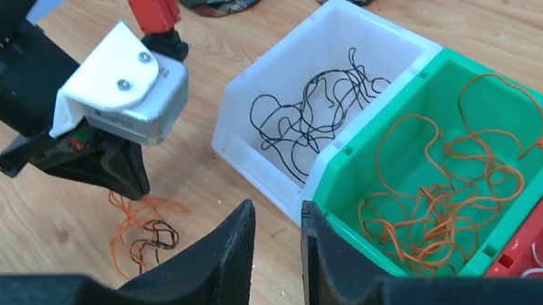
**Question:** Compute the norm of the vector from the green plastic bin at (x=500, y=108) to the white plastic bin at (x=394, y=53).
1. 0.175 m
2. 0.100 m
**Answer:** 2. 0.100 m

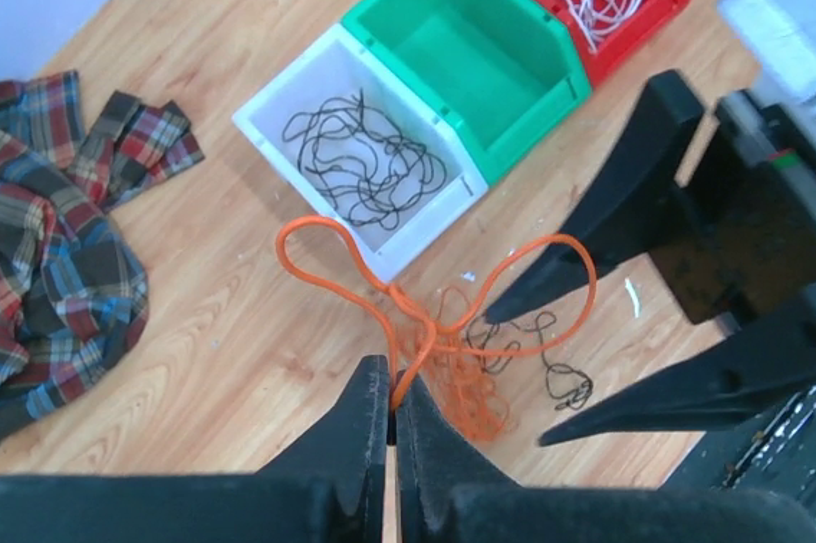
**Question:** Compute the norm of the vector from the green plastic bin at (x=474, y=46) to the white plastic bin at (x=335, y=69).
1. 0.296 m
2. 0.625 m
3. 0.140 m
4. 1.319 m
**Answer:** 3. 0.140 m

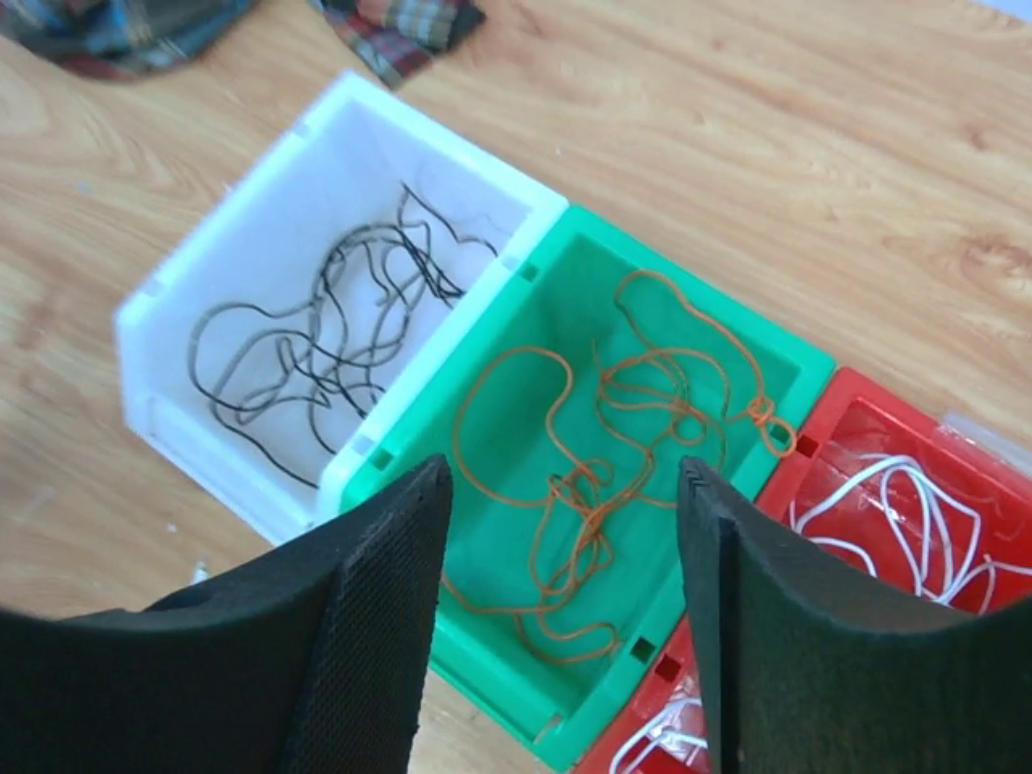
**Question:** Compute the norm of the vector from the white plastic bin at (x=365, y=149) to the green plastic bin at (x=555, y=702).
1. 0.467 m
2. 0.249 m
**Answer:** 2. 0.249 m

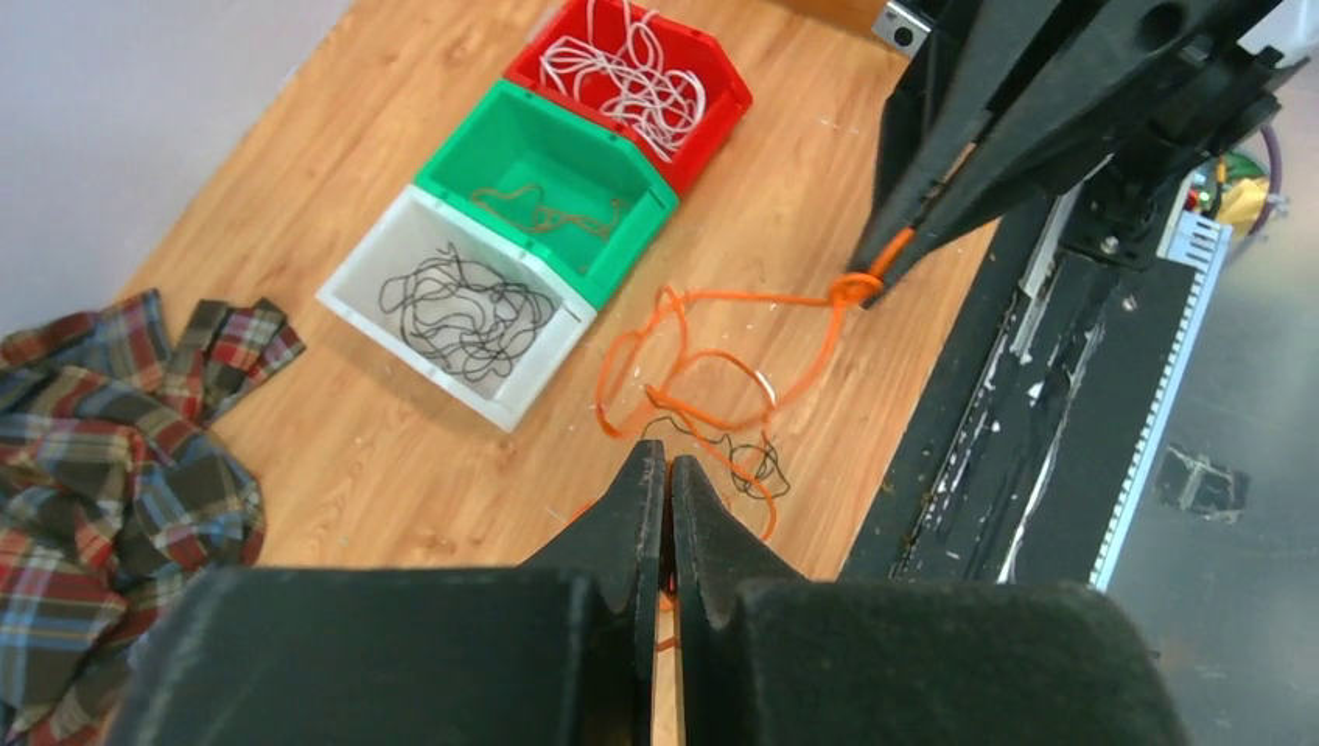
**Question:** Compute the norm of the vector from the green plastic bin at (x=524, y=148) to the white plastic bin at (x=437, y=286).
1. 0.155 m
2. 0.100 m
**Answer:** 1. 0.155 m

